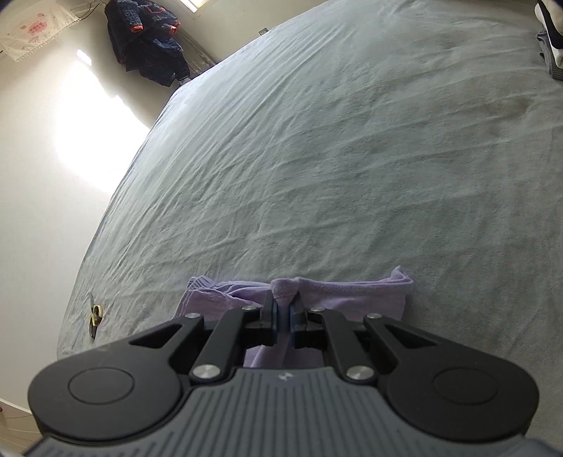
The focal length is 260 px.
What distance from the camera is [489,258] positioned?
0.154 meters

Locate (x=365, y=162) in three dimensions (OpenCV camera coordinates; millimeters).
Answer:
(92, -80, 280)

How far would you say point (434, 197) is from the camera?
20.9 cm

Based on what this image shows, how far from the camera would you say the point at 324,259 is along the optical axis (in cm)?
25.0

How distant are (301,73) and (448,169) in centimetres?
43.4

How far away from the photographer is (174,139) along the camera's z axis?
0.865 metres

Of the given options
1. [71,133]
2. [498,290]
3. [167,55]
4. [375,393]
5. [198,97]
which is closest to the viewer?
[375,393]

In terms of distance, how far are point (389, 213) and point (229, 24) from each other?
8.281 ft

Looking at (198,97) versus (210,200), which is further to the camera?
(198,97)

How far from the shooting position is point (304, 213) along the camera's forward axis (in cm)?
29.6

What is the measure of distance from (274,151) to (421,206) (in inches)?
9.95

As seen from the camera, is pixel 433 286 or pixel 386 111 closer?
pixel 433 286

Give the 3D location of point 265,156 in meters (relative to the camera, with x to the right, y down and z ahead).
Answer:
(-0.030, -0.123, 0.408)

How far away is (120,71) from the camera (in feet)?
5.490

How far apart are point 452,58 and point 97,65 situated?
252.0 centimetres

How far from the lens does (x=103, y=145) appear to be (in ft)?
5.108

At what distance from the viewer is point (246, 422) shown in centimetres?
4.3

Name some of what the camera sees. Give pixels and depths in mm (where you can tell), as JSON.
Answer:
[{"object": "dark jacket", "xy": [147, 38], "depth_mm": 1532}, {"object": "lilac garment", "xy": [337, 291]}]
